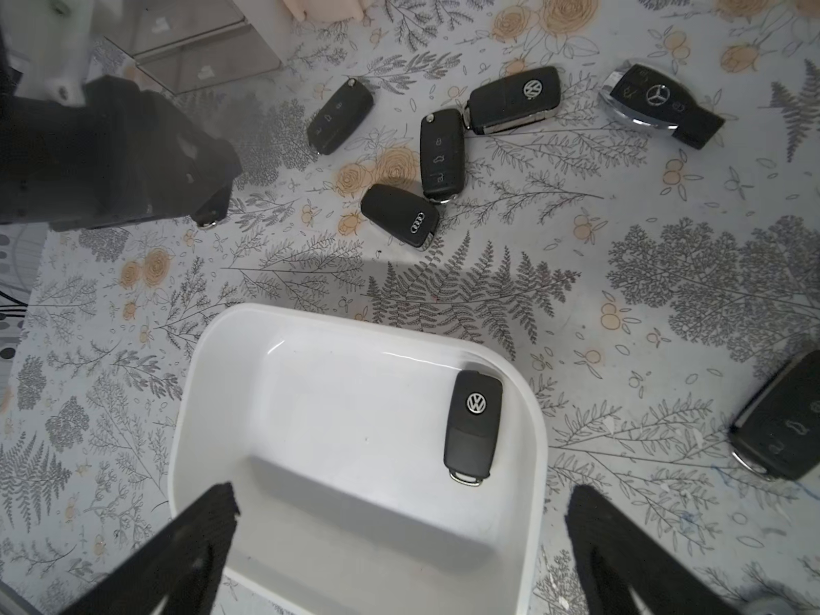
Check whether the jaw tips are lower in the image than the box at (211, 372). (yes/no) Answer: Yes.
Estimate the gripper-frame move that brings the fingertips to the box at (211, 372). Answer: Move 147 mm left, 72 mm down and 153 mm forward.
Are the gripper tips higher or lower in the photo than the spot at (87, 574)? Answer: The gripper tips are higher in the photo.
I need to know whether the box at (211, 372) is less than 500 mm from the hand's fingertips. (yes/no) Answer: Yes
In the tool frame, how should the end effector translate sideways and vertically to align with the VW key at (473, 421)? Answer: Move 47 mm right and 76 mm down.
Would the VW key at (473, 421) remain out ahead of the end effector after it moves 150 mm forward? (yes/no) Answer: No
